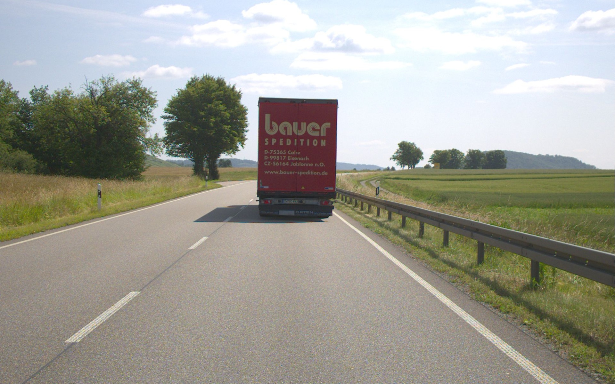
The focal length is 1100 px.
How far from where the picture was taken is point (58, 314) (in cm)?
1150

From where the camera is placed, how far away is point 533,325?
1104 centimetres

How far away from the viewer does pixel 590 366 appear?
8723mm

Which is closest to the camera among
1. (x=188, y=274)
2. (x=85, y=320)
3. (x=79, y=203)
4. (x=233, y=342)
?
(x=233, y=342)

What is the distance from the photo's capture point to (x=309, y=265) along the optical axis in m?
18.0

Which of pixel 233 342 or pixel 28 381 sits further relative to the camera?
pixel 233 342

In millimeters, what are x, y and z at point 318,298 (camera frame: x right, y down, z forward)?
(161, 1338, 13356)

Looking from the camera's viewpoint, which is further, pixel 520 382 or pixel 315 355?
pixel 315 355

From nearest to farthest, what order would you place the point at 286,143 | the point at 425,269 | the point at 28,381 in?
the point at 28,381 < the point at 425,269 < the point at 286,143

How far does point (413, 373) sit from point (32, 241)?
1651cm

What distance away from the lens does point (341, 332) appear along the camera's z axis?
10.8m

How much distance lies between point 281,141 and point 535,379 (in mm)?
26580

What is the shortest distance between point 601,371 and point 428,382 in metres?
1.37

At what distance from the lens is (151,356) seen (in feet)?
29.5

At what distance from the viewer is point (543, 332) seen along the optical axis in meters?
10.8

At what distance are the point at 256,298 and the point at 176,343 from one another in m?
3.44

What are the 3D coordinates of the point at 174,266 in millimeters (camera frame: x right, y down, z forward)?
(-2078, 1239, 17451)

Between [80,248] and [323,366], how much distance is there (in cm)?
1337

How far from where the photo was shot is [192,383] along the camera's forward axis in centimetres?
801

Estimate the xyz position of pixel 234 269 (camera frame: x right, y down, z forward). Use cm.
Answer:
(-109, 126, 1701)

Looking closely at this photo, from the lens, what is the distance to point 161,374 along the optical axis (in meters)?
8.32

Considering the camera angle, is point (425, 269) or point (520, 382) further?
point (425, 269)

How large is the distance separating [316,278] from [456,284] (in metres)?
2.01
